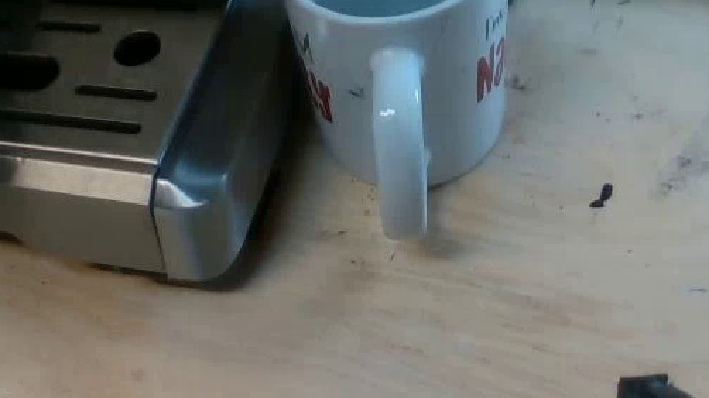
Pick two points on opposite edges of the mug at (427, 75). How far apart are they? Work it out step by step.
True span ≈ 7.7 cm
Edges: (305, 75), (503, 75)
Span in pixels = 503 - 305 = 198 px
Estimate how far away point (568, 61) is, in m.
0.387
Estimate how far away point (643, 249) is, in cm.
33.5
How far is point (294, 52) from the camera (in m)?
0.364
